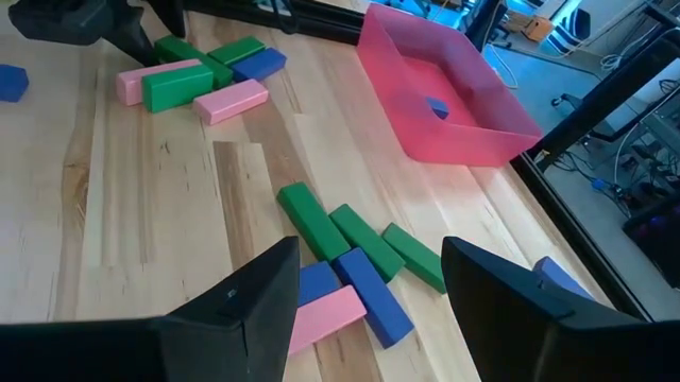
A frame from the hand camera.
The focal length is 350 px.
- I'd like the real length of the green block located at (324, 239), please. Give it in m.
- 0.073 m
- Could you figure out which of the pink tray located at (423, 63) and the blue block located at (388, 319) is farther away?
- the pink tray
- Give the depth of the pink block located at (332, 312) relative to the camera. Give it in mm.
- 239 mm
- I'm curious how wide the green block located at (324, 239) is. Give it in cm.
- 2.5 cm
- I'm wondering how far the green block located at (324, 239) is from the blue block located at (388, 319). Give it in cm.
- 7.7 cm
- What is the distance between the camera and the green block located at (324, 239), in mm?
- 275 mm
